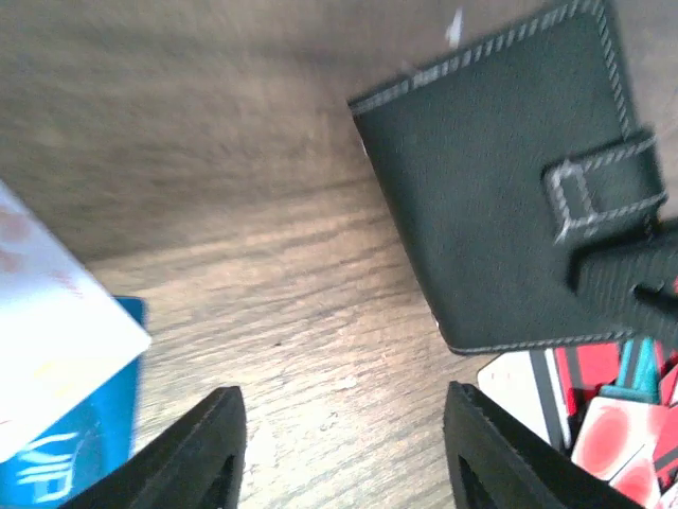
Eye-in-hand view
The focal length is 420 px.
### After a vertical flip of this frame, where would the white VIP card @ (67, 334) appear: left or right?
left

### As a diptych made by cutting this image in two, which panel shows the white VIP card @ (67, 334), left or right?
left

